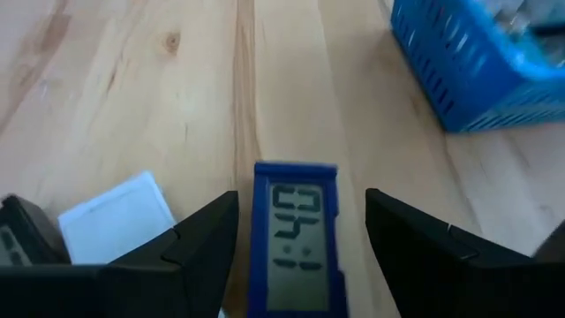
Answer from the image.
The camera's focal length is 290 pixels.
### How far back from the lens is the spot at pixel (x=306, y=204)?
Looks like 11 cm.

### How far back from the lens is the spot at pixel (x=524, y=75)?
Looks like 10 cm.

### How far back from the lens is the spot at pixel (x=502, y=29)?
Looks like 13 cm.

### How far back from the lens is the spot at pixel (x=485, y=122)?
Looks like 14 cm.

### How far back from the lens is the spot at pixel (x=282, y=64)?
Looks like 17 cm.

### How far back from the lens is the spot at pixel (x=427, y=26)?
Looks like 14 cm.

